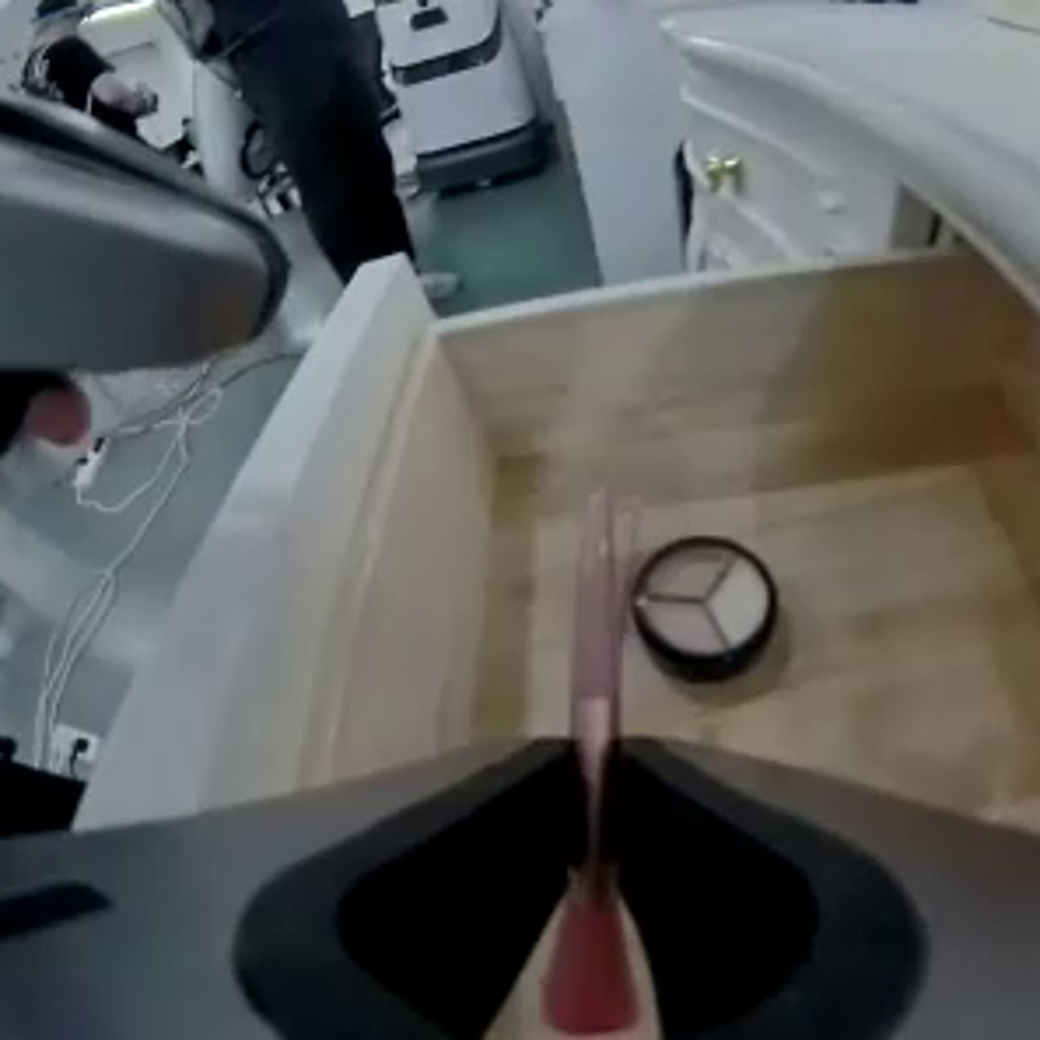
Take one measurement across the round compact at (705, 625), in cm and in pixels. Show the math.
Real span ~ 5.2 cm
Endpoints: (705, 537), (705, 684)
Span in pixels = 684 - 537 = 147 px
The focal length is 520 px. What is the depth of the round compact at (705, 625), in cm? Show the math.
Depth = focal length * real span / span in pixels = 520 * 5.2 / 147 = 18.4 cm
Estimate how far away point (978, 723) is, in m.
0.14
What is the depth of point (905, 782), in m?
0.14
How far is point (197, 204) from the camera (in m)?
0.07
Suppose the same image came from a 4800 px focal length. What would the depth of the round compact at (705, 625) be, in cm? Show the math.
Depth = focal length * real span / span in pixels = 4800 * 5.2 / 147 = 169.8 cm
